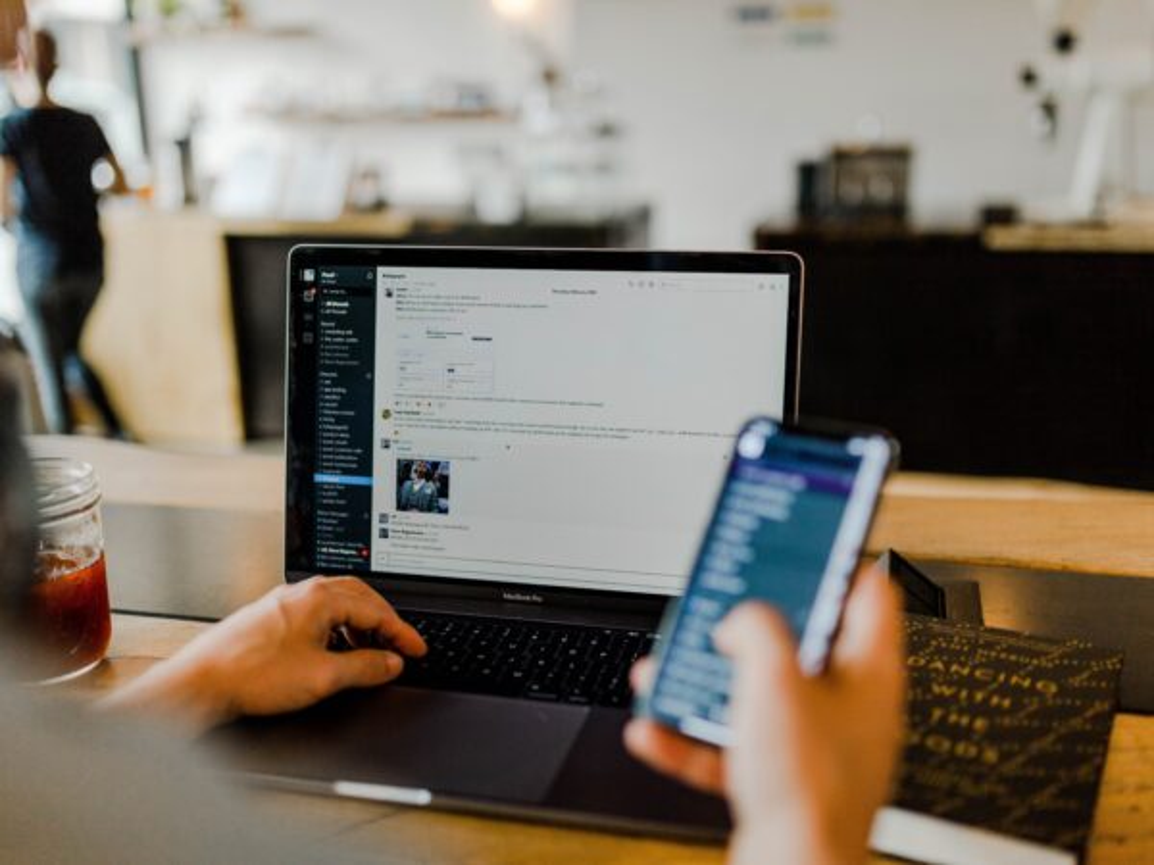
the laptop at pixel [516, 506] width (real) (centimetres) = 33.6
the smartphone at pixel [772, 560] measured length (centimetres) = 15.2
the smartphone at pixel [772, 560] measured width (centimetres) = 6.8
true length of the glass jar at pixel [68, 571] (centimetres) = 12.1
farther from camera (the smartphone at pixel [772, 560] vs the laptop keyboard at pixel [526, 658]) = laptop keyboard
